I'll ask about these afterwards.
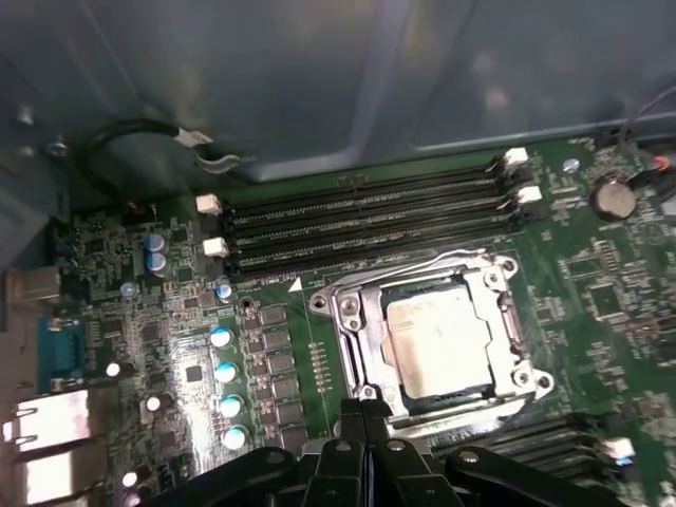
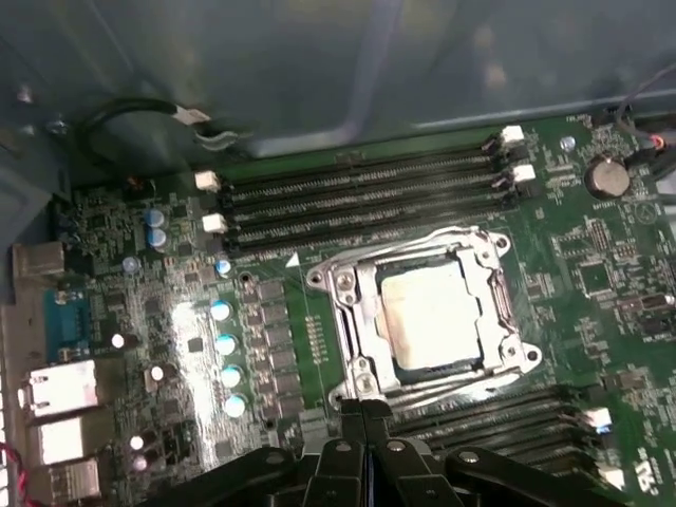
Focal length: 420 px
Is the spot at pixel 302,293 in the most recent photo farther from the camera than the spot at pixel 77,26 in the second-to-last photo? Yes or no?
Yes.
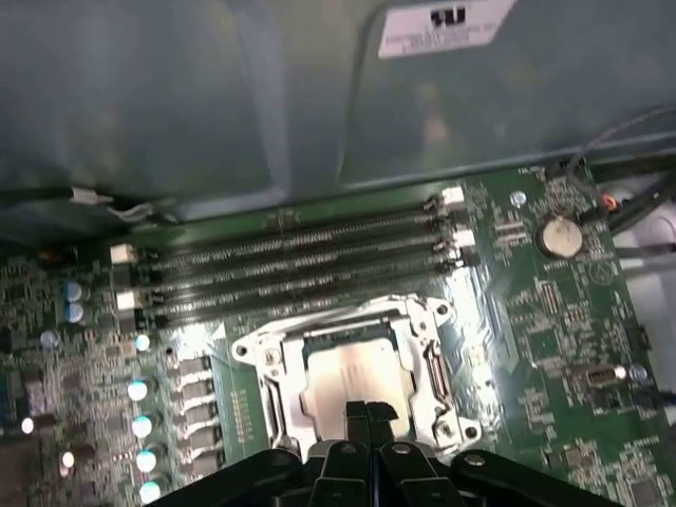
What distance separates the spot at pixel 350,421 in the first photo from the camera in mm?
137
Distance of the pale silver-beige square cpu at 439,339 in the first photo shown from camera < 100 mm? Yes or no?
No.
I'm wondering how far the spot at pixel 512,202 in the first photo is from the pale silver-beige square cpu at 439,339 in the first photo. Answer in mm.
75
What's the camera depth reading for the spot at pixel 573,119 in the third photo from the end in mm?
213
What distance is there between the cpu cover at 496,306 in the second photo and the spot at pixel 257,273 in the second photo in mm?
113
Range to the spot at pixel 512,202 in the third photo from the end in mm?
200
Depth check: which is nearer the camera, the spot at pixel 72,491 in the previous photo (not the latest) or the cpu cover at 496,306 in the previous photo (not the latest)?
spot at pixel 72,491 in the previous photo (not the latest)
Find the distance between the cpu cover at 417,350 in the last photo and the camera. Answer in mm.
188
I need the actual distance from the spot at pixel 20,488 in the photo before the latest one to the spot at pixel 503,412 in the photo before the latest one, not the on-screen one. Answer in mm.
191
